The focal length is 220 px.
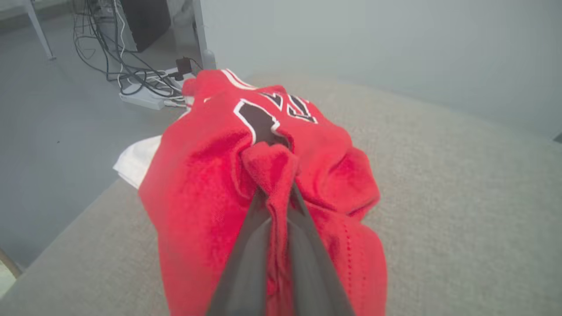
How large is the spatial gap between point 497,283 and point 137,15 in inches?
63.16

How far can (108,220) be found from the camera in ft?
0.52

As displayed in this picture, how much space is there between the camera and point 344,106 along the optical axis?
26.4 cm

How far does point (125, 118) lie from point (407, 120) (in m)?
1.02

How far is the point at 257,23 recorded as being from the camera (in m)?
0.57

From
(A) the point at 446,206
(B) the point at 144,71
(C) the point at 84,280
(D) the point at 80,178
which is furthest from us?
(B) the point at 144,71

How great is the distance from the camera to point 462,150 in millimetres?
217

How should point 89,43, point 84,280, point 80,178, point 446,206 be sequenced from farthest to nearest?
point 89,43, point 80,178, point 446,206, point 84,280

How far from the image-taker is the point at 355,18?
48.3 centimetres

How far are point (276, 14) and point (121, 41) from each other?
1.00m

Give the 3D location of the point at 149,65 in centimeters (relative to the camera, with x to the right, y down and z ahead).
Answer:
(-71.2, -55.5, 114.3)

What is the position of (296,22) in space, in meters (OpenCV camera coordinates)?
(0.039, -0.366, 0.532)

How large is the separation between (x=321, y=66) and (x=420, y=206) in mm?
520

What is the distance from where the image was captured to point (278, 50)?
0.60 metres

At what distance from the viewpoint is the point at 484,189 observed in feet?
0.59

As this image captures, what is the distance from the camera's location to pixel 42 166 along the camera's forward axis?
2.300 feet

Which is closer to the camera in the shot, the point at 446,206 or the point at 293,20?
the point at 446,206

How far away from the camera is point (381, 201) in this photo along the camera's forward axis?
166 millimetres

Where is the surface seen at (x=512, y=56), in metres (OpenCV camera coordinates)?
(0.487, -0.234, 0.419)

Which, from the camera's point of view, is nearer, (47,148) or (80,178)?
(80,178)

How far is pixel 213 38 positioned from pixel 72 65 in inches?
43.82

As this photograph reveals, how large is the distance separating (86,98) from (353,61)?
115.6 cm

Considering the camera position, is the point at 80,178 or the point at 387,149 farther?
the point at 80,178
